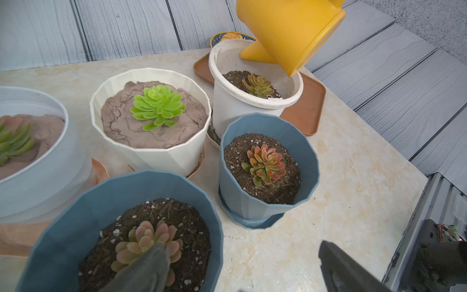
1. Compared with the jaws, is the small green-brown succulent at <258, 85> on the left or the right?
right
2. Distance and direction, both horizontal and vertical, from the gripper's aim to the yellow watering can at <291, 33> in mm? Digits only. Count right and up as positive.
+63, +121
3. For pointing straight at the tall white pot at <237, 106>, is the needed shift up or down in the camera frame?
up
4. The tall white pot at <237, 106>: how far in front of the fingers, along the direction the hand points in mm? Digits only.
198
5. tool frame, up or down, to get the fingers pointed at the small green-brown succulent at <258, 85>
up
